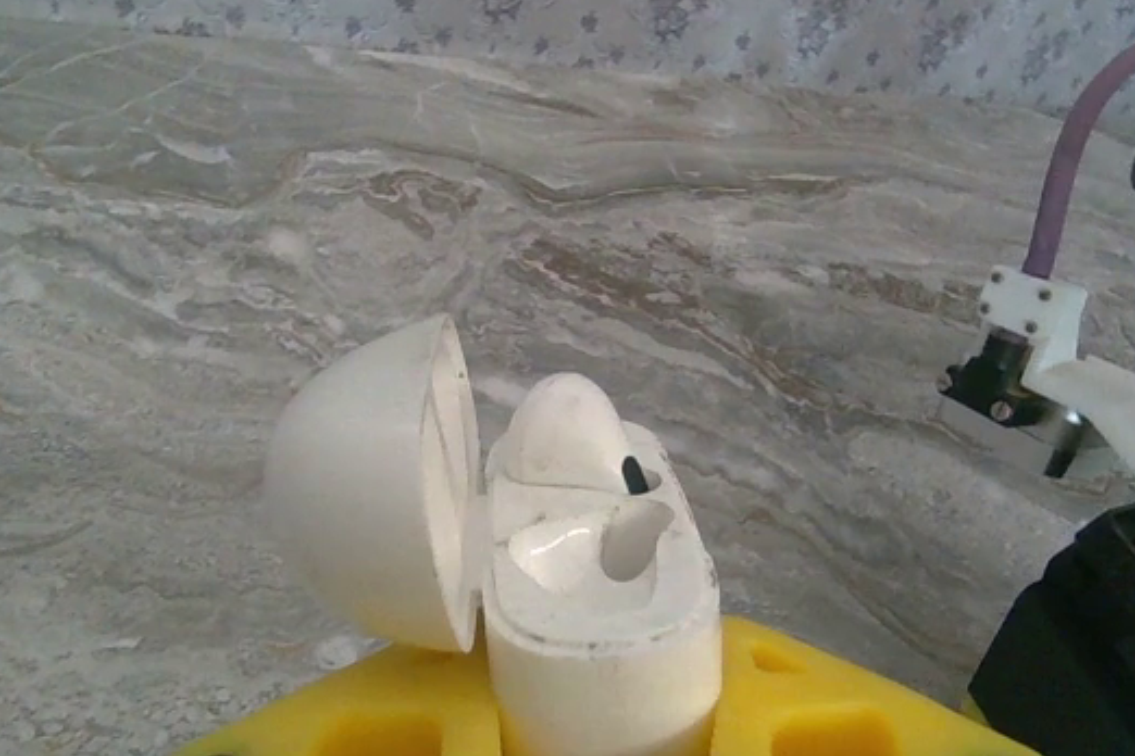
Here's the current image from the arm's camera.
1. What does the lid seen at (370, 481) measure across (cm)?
1.9 cm.
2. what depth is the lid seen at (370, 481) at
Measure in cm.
6.7 cm.
